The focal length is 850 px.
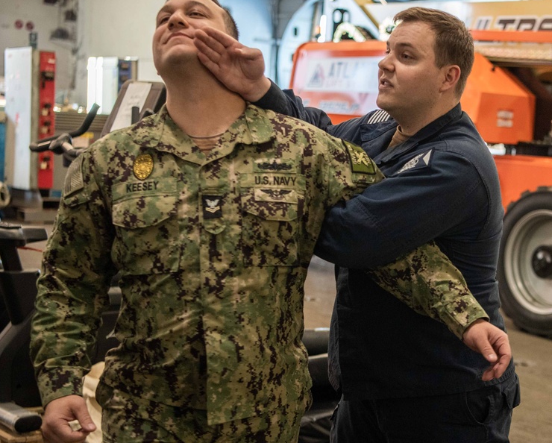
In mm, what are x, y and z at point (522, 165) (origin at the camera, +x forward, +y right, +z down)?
(6857, 1997, -451)

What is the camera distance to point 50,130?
36.3 ft

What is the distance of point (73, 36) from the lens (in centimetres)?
2610

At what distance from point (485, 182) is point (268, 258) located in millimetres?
555

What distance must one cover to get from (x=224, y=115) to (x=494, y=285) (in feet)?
2.50

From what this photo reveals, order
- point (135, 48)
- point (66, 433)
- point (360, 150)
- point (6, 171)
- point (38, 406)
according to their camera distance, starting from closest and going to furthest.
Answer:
point (66, 433) < point (360, 150) < point (38, 406) < point (6, 171) < point (135, 48)

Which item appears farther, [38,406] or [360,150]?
[38,406]

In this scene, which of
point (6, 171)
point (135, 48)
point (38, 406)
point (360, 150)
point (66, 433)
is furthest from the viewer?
point (135, 48)

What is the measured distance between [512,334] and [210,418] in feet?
16.4

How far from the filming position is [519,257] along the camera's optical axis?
256 inches

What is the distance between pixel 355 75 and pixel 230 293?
6475 millimetres

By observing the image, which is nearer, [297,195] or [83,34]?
[297,195]

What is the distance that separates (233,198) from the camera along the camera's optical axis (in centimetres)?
164

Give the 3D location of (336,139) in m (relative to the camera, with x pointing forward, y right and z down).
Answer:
(1.83, 0.13, -0.17)

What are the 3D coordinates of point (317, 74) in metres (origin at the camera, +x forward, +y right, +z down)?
(8.36, 0.40, -1.43)

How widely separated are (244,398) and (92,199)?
48 cm

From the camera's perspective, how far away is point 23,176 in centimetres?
1094

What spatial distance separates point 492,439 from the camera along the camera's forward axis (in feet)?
6.21

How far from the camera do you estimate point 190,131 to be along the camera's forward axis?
169cm

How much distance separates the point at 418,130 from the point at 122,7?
22.9 metres

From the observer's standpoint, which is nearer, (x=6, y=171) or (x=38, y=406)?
(x=38, y=406)

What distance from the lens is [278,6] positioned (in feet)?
70.8

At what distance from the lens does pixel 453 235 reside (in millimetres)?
1913
